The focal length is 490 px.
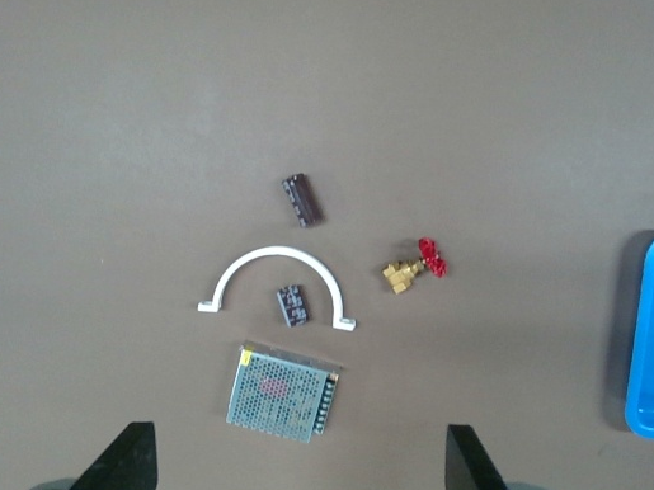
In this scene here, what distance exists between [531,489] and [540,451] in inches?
2.20

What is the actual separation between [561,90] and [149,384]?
0.647 m

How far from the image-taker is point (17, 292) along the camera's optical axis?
65.4 centimetres

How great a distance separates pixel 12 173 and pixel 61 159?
70 millimetres

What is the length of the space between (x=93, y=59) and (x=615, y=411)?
2.649 ft

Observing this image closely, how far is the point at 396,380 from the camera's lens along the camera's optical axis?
641 mm

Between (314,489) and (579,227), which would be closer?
(579,227)

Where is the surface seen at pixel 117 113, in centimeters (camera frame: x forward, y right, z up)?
(62.5, -26.3, 16.5)

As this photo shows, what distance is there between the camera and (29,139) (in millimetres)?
634

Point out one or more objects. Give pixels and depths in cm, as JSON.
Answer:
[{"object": "dark brown capacitor", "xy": [301, 199], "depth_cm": 60.3}]

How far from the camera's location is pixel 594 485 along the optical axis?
25.23 inches

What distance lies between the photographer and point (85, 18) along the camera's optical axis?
0.616 metres

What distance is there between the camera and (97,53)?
62.0 centimetres

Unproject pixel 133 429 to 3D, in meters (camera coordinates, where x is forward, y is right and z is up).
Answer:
(0.148, -0.059, -0.056)

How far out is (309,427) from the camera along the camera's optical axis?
24.27 inches

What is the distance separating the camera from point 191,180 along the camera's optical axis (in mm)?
629

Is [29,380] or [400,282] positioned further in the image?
[29,380]
